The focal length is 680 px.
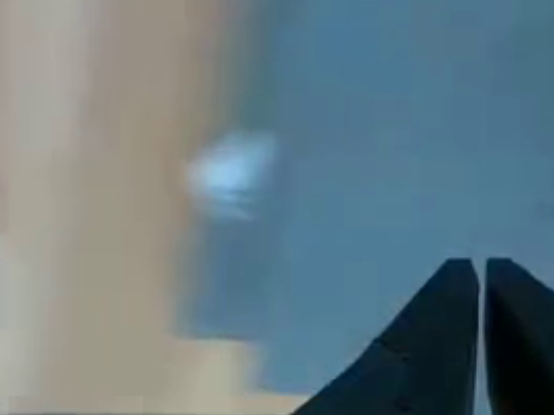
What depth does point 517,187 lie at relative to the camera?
0.153 meters

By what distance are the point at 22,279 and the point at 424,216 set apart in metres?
0.122

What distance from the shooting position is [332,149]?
16.0cm

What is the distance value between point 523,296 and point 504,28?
7.6 cm

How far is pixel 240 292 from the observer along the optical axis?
0.187 m

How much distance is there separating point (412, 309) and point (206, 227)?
0.111 m

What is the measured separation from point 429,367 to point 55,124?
153mm

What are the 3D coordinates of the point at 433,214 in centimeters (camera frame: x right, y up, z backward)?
(3.8, -0.2, -16.0)

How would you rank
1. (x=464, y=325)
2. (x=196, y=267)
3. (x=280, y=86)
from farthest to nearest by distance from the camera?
(x=196, y=267)
(x=280, y=86)
(x=464, y=325)

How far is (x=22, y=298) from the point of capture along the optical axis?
21.8 cm

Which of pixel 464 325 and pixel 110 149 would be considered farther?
pixel 110 149

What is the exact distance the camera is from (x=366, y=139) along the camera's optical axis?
0.155 m

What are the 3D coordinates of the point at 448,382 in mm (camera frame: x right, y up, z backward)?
(17, -17, -64)

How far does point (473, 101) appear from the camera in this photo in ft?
0.482

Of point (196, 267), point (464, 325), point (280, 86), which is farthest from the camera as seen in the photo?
point (196, 267)

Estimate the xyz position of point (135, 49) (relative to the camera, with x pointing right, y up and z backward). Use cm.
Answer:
(-3.5, 4.1, -18.2)

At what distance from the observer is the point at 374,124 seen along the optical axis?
15.3 centimetres

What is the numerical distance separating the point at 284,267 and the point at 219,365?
4.3cm

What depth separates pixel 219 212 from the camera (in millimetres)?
182

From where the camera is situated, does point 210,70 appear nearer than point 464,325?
No

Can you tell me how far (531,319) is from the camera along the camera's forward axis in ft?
0.256

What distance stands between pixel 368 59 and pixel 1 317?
140 mm

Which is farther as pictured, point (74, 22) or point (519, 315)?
point (74, 22)
